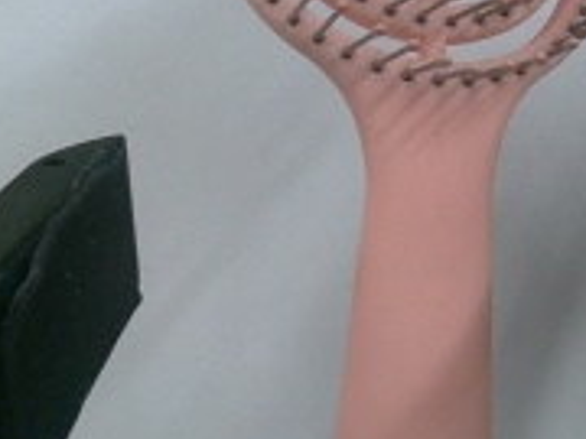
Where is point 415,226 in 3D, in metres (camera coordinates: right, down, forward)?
(0.018, 0.001, 0.102)

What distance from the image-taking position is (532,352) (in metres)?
0.206

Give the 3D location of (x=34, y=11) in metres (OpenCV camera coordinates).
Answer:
(-0.110, -0.089, 0.301)

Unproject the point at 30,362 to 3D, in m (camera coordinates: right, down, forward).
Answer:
(-0.027, 0.015, 0.075)

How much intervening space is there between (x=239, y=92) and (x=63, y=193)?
19.3 cm

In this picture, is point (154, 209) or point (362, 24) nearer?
point (362, 24)

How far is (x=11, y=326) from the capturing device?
0.071m

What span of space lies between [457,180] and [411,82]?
15 millimetres

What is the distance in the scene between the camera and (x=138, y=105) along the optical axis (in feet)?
0.873

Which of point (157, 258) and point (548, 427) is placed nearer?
point (548, 427)

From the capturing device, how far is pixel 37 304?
75 mm

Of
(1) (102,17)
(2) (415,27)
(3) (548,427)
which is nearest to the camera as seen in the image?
(2) (415,27)

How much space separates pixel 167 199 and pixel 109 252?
14.5cm

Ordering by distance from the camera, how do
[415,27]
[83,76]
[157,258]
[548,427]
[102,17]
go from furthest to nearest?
[102,17], [83,76], [157,258], [548,427], [415,27]

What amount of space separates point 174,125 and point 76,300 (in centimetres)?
18.1

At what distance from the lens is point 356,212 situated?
0.236 meters

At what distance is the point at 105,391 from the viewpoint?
0.195 meters

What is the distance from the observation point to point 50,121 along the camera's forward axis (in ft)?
0.852

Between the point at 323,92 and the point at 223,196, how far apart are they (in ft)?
0.213

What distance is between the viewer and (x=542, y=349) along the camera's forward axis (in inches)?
8.12

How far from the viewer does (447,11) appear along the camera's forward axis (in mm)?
97

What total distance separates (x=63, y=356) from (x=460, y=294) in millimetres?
59

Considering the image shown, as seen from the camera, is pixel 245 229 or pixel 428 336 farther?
pixel 245 229
